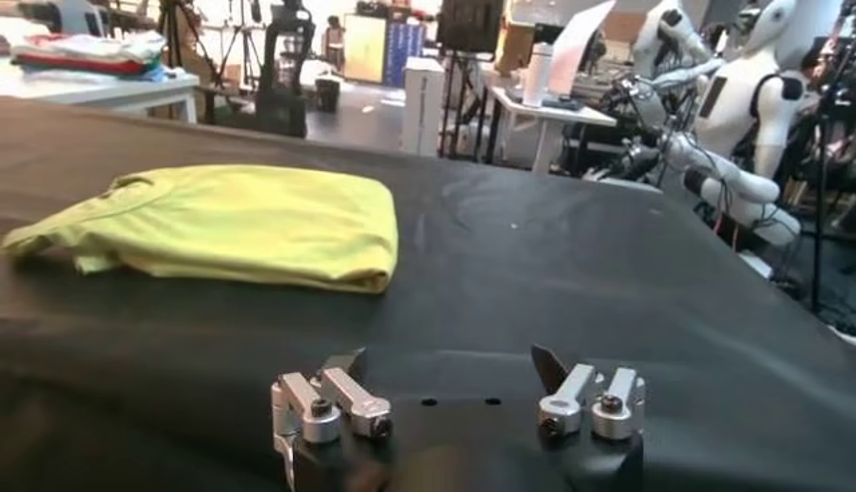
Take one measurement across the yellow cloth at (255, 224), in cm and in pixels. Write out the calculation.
Actual size ≈ 27.8 cm
Endpoints: (63, 211), (396, 235)
Size in the image = √((396 − 63)² + (235 − 211)²) = 334 px
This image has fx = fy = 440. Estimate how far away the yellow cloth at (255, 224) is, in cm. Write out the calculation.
Depth = focal length × actual size / size in the image = 440 × 27.8 / 334 = 36.6 cm
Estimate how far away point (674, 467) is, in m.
0.248
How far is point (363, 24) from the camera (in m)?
6.737
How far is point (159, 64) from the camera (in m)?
1.201
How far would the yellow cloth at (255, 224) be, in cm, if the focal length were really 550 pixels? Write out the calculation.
Depth = focal length × actual size / size in the image = 550 × 27.8 / 334 = 45.8 cm
